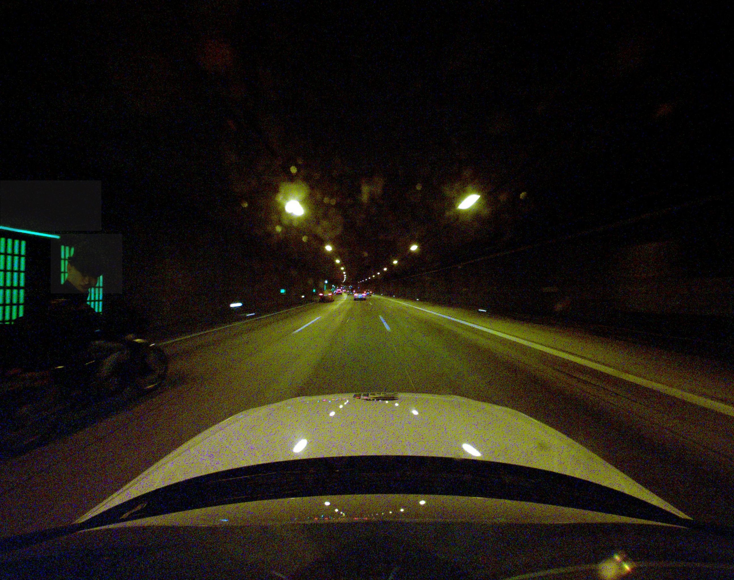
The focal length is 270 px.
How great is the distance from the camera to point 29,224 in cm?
633

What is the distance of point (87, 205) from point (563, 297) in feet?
54.6

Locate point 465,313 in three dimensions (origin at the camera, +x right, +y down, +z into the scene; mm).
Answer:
(5581, 1483, 16357)

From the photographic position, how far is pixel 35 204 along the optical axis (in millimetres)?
6415

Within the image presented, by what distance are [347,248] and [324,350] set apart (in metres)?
17.7

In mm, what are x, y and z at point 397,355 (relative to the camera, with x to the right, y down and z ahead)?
(569, 1503, 6229)

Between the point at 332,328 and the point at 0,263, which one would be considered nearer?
the point at 0,263

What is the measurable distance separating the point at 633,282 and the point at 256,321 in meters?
15.0

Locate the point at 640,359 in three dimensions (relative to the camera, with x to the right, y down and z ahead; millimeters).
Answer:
(5487, 1442, 5625)

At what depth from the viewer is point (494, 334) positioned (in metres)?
8.88

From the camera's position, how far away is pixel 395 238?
18.8 metres

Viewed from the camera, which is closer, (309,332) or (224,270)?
(309,332)

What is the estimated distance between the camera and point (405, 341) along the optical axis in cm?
798

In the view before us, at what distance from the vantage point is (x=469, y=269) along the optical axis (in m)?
22.0

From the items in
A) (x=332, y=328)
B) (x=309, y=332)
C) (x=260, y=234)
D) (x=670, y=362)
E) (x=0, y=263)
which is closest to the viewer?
(x=670, y=362)

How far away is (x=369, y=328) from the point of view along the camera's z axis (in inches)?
422

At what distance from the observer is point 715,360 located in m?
5.51

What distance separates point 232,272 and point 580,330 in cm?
1694

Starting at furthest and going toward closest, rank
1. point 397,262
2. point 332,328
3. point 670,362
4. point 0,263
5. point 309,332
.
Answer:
point 397,262, point 332,328, point 309,332, point 0,263, point 670,362

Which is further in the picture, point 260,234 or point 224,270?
point 260,234

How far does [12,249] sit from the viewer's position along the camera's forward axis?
6.02 meters

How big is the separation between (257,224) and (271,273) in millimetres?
7963

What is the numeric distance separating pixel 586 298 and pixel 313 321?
11467 millimetres
